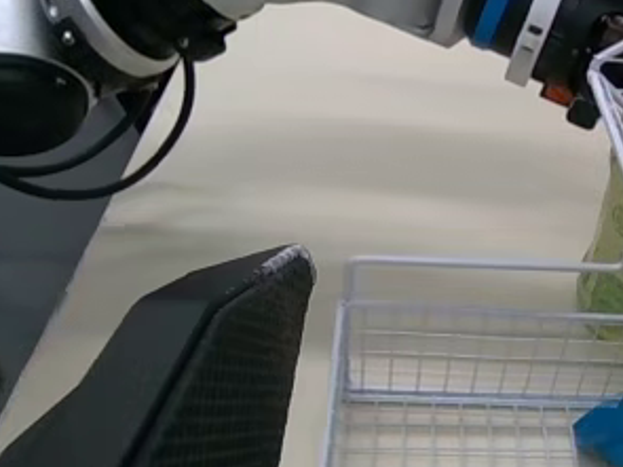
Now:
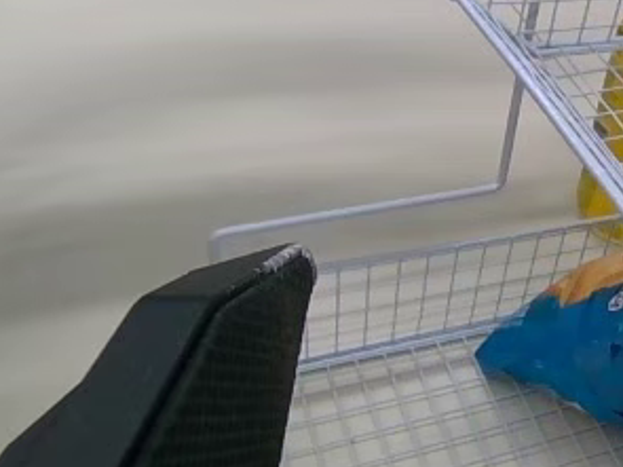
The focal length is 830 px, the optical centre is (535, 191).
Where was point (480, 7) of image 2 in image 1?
[614, 94]
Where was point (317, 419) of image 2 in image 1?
[411, 450]
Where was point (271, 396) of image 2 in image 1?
on the gripper
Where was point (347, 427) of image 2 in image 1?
[435, 465]
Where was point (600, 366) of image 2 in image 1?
out of view
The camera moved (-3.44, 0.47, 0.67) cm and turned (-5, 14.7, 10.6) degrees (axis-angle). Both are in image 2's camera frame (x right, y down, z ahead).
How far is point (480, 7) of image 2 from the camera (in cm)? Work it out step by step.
Same point in image 1: (614, 94)
Lens distortion: small
Corrected for the turn = (614, 94) rotated by (5, -14.7, -10.6) degrees = (374, 25)
Parallax in x = 374 - 480 = -106 px
Pixels from centre = 374 - 535 = -161 px
Depth = (focal length × move right - pixels from centre × move ahead) / parallax = (830 × (-3.44) - (-161) × 0.67) / (-106) = (-2855.2 - (-107.87)) / (-106) = -2747.33 / (-106) = 25.9 cm
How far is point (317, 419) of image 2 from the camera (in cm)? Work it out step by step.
Same point in image 1: (411, 450)
Lens distortion: small
Corrected for the turn = (411, 450) rotated by (5, -14.7, -10.6) degrees = (234, 426)
Parallax in x = 234 - 317 = -83 px
Pixels from centre = 234 - 535 = -301 px
Depth = (focal length × move right - pixels from centre × move ahead) / parallax = (830 × (-3.44) - (-301) × 0.67) / (-83) = (-2855.2 - (-201.67)) / (-83) = -2653.53 / (-83) = 32.0 cm
